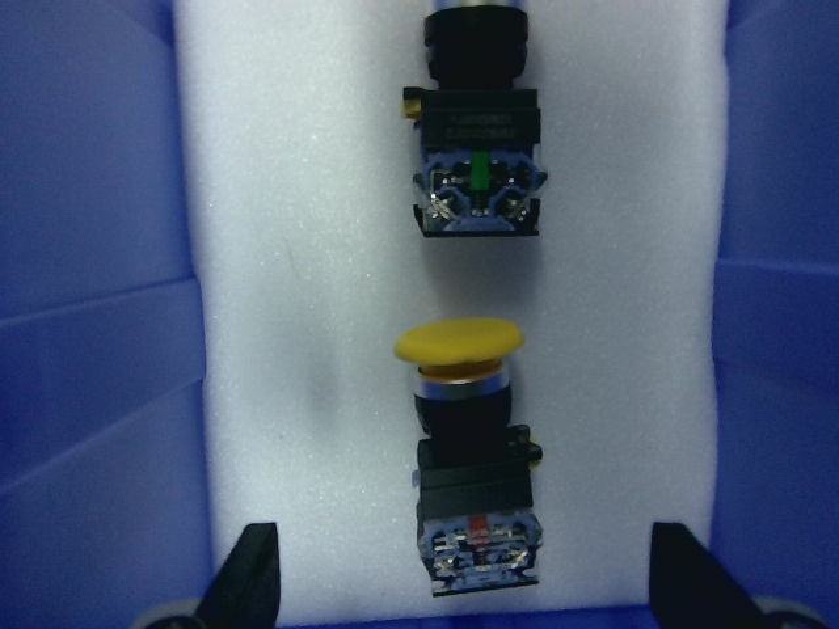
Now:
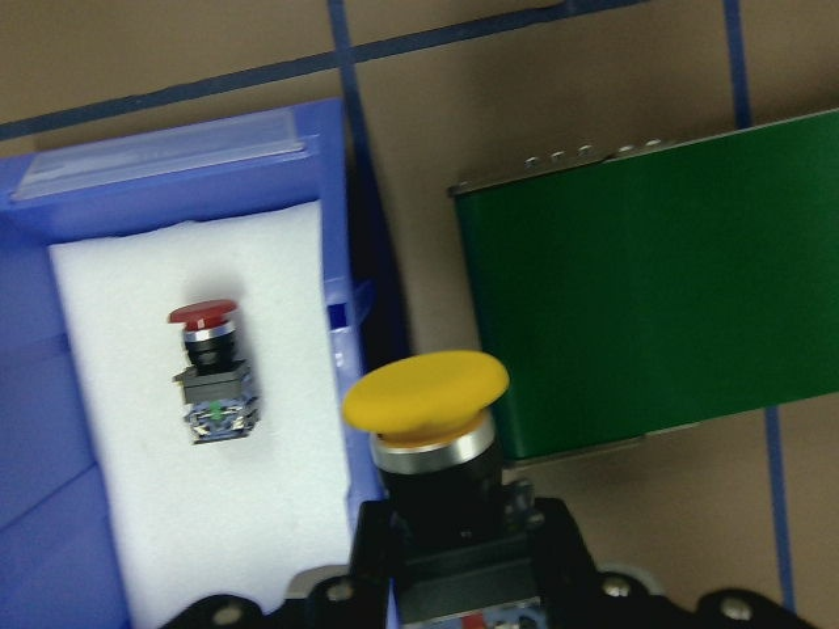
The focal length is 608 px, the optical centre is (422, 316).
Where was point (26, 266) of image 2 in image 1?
out of view
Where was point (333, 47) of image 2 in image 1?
out of view
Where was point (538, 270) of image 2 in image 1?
out of view
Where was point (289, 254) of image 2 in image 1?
out of view
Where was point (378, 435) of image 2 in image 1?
moved
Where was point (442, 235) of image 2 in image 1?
out of view
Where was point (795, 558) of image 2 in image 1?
out of view
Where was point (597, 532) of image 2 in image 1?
out of view
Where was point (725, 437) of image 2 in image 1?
out of view
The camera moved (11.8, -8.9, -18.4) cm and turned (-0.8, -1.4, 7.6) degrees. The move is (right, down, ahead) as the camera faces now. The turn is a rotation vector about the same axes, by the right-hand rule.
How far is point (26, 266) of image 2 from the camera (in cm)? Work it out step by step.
Match in image 1: out of view, so can't triangulate
Depth by eye ≈ 34.1 cm
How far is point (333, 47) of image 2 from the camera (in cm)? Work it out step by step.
Match in image 1: out of view, so can't triangulate
Depth by eye ≈ 37.7 cm
